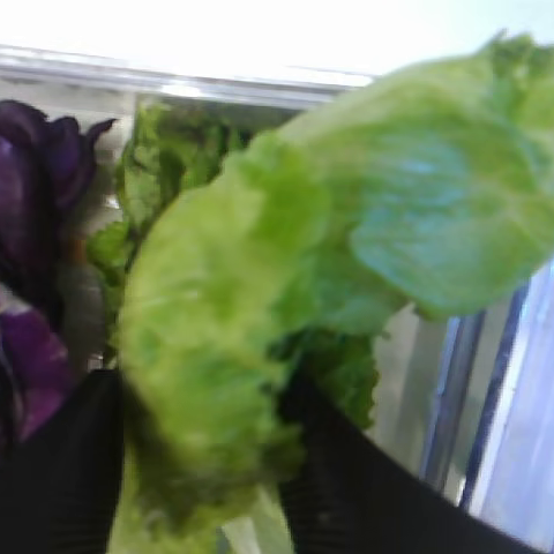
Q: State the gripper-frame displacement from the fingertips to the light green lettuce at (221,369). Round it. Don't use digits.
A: right zero centimetres, up three centimetres, back three centimetres
